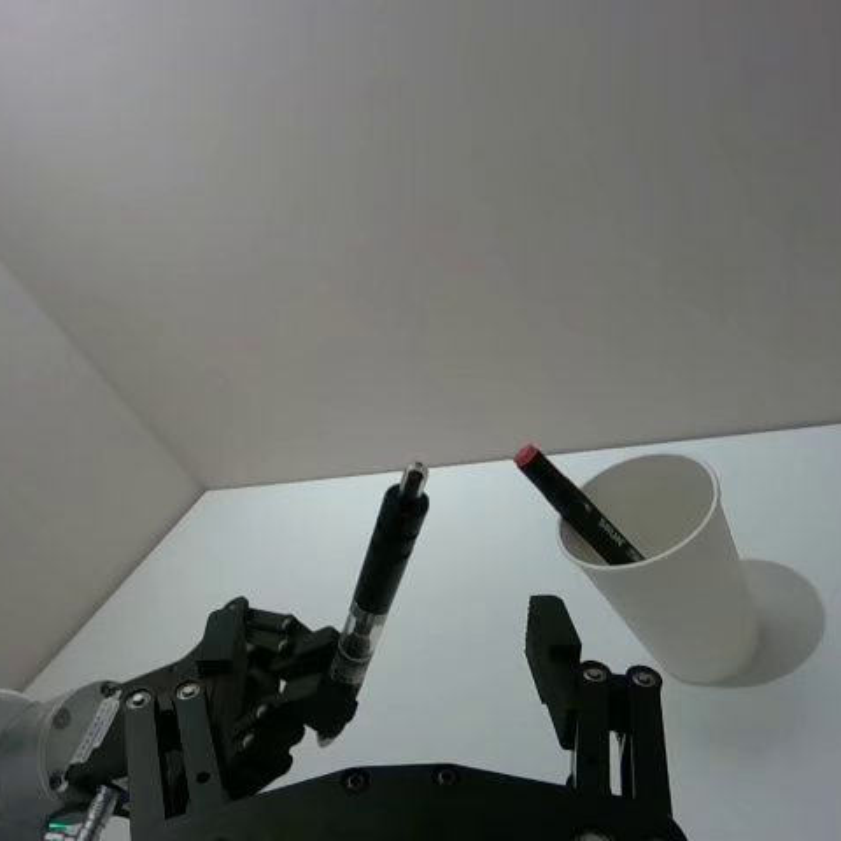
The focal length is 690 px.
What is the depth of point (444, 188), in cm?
52.1
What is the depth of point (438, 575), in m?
0.615
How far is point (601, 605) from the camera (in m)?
0.487
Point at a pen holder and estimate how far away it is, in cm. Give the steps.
Position in the image: (682, 600)
Opposite edges: (604, 472), (754, 648)
Span in pixels = √((754 - 604)² + (648 - 472)²) = 231 px
True span ≈ 12.5 cm
Distance = focal length · true span / span in pixels = 690 · 12.5 / 231 = 37.3 cm
